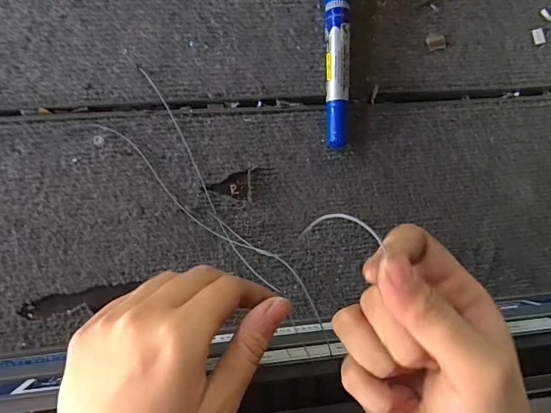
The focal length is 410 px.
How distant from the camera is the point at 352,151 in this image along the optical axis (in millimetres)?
334

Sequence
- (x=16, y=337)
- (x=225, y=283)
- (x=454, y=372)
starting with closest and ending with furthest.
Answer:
(x=454, y=372)
(x=225, y=283)
(x=16, y=337)

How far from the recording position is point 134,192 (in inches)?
12.02

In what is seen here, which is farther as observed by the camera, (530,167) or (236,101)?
(530,167)

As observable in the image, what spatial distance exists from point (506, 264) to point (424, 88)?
164 millimetres

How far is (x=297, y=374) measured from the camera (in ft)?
0.715

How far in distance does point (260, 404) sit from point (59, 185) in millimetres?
210

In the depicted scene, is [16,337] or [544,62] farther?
[544,62]

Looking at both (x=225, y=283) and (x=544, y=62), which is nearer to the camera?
(x=225, y=283)

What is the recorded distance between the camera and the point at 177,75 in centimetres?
31.6

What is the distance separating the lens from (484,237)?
13.83 inches

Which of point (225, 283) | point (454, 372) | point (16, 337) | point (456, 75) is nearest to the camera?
point (454, 372)

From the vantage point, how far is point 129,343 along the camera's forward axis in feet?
0.559

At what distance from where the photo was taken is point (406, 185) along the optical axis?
341mm

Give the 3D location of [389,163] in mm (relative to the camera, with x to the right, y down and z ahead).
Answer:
(92, -34, 339)

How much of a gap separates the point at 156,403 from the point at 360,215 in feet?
0.716

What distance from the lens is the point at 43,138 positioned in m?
0.297

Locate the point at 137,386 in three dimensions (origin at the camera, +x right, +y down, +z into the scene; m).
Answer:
(-0.057, 0.075, 0.163)

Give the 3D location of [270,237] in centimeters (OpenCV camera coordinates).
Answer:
(-0.4, 2.5, 31.9)

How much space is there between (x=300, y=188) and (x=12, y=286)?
225mm

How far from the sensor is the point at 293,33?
33.5cm

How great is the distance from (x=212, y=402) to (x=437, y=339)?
99mm

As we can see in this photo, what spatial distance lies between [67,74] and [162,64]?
0.225 feet
